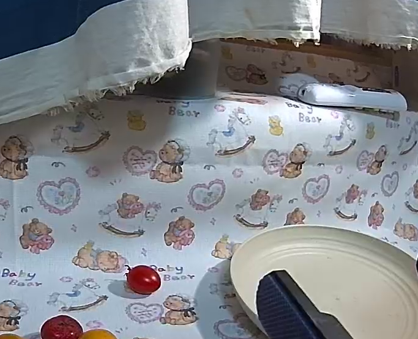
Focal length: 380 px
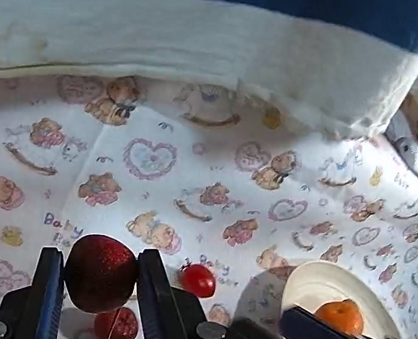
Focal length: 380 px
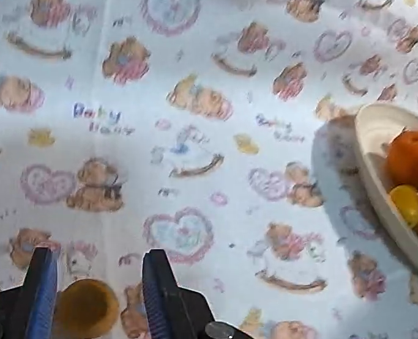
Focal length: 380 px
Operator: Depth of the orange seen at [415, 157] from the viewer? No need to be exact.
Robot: 25 cm
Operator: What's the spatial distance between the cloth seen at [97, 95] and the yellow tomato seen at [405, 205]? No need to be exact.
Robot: 22 cm
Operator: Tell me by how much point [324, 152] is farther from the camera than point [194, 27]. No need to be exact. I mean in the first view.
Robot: 11 cm
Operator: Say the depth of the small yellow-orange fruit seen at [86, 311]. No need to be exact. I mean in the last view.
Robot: 11 cm
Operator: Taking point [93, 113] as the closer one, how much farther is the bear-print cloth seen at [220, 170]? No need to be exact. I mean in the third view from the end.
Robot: 5 cm
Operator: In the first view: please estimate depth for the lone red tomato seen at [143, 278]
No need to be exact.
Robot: 28 cm
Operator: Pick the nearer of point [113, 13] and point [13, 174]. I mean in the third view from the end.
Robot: point [113, 13]
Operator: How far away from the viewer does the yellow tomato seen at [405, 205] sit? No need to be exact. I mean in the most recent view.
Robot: 23 cm
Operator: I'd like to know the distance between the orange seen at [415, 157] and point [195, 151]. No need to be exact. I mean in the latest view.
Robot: 17 cm
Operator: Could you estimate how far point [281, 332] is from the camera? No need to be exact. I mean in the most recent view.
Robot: 17 cm
